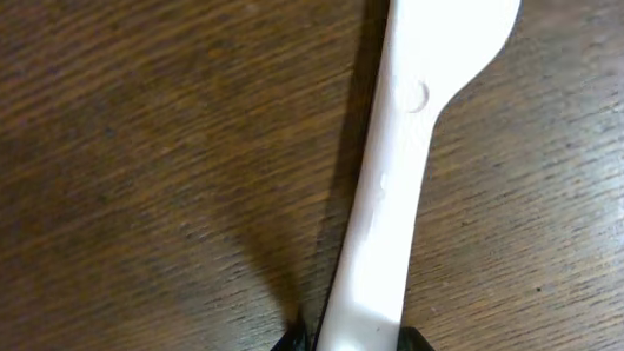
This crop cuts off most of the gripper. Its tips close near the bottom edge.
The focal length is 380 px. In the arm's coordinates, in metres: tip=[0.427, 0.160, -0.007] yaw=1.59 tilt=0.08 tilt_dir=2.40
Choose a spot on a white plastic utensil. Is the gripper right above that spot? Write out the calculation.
White plastic utensil: pixel (446, 34)
Going straight down, the gripper lands at: (351, 348)
Gap right in the image: about 0.016 m
Gap up in the image: about 0.071 m
Image right, in the arm's axes = (cos(yaw), sin(yaw)) = (cos(1.59), sin(1.59)) = (-0.019, 1.000)
Image up, in the arm's axes = (-sin(yaw), cos(yaw)) = (-1.000, -0.019)
Move = gap right * image right + gap up * image up = 0.016 * (-0.019, 1.000) + 0.071 * (-1.000, -0.019) = (-0.071, 0.015) m
New position = tip + move = (0.427, 0.160) + (-0.071, 0.015) = (0.356, 0.175) m
Distance to move = sqrt((-0.071)^2 + 0.015^2) = 0.073 m
Lined up (within 0.02 m)? 0.073 >= 0.02, so no
